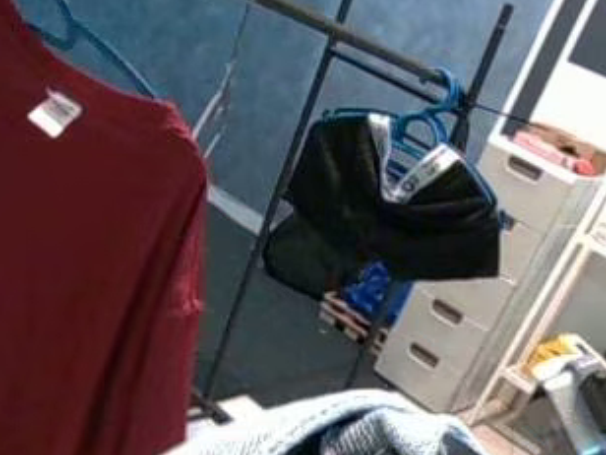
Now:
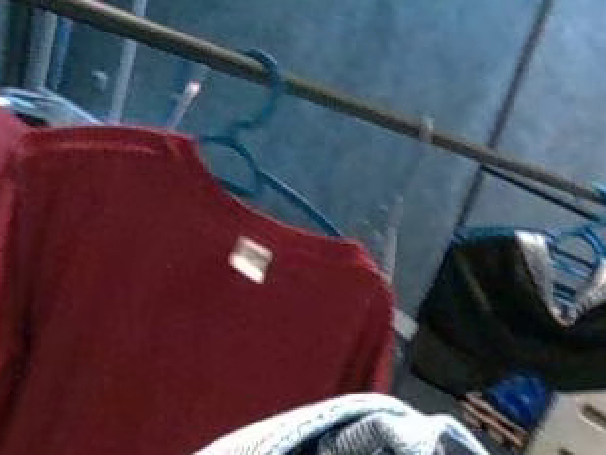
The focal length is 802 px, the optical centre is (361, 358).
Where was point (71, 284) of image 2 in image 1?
out of view
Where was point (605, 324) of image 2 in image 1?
[442, 204]
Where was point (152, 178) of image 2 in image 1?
out of view
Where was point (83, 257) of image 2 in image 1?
out of view
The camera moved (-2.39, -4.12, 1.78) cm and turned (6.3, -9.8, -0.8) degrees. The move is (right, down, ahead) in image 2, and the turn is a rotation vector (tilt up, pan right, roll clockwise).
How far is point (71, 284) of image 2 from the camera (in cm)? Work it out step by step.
Same point in image 1: out of view, so can't triangulate
Estimated depth ≈ 64.1 cm
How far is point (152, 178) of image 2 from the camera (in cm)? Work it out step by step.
Same point in image 1: out of view, so can't triangulate
Estimated depth ≈ 62.3 cm
